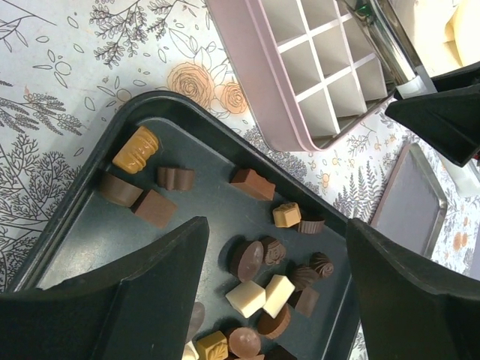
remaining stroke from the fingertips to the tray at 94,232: 3.0cm
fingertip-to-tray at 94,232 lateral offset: Left: 12.3cm
